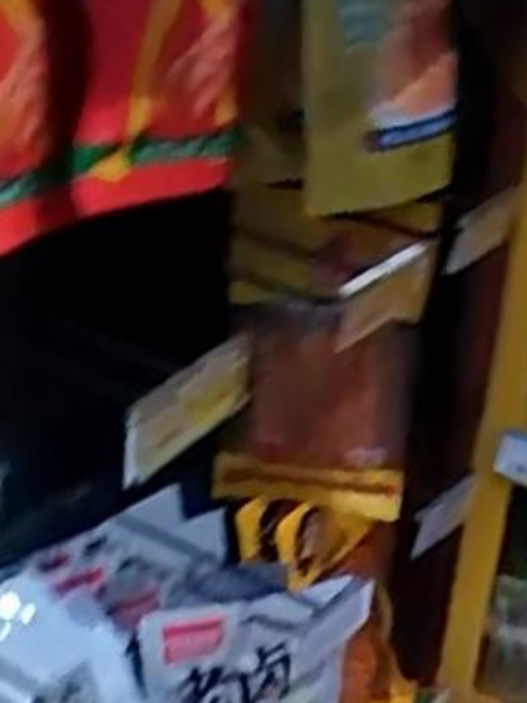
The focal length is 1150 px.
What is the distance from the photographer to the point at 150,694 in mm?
829

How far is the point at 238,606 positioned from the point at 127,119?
368 millimetres

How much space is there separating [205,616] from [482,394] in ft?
1.16

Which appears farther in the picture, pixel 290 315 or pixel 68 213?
pixel 290 315

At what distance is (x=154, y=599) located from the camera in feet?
2.82

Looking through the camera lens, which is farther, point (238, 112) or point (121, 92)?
point (238, 112)

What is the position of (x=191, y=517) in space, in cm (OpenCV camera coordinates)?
(-5.7, 13.2, 91.6)

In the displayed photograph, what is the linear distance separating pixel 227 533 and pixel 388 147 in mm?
346

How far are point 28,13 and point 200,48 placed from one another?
0.13 metres

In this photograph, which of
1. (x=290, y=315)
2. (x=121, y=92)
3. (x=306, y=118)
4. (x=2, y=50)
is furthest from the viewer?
(x=290, y=315)

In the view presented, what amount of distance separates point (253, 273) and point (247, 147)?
0.339 feet

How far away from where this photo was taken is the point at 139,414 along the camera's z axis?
1.716ft

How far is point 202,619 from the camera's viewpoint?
826mm

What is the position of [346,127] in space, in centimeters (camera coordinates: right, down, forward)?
(5.4, -14.2, 73.8)

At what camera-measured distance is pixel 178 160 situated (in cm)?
69.6

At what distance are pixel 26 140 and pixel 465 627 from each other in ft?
2.23

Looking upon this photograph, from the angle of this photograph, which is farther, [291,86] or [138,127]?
[291,86]

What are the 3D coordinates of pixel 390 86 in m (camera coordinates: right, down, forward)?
(0.083, -0.171, 0.753)

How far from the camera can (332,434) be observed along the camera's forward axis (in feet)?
3.00

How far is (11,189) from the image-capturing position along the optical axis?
605 millimetres

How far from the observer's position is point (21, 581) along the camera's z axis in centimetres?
85.4

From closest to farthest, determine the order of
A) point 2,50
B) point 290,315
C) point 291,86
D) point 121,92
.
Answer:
1. point 2,50
2. point 121,92
3. point 291,86
4. point 290,315

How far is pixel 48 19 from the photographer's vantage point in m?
0.60
